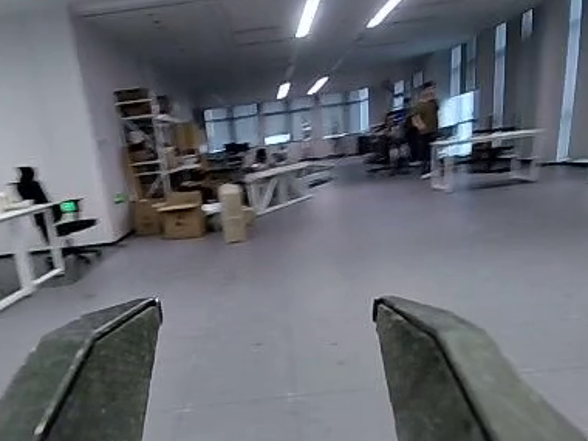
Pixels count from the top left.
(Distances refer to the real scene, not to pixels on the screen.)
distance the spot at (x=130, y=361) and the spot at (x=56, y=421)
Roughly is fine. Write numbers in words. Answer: One inch
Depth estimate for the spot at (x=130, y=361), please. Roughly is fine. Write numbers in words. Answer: Three inches
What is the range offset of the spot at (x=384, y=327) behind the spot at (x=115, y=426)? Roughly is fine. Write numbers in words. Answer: One inch
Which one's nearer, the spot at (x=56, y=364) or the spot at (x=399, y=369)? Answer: The spot at (x=56, y=364)
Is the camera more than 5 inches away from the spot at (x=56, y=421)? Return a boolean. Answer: False
